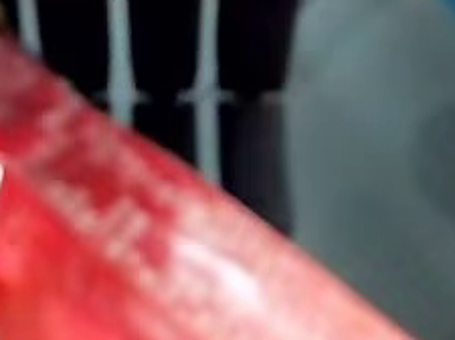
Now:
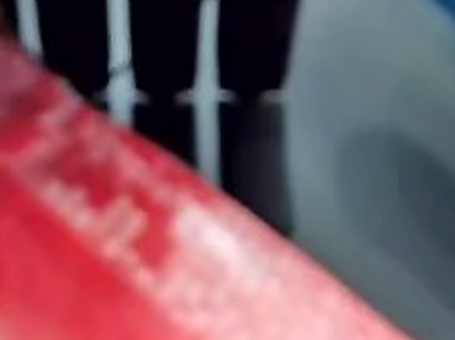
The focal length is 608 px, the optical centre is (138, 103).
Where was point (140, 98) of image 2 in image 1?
on the gripper
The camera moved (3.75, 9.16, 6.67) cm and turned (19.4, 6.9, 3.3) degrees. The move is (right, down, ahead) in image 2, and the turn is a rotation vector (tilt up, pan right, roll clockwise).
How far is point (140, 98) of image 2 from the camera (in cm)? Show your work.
In image 1: it moves with the camera, so can't triangulate
Depth by eye: about 11.9 cm
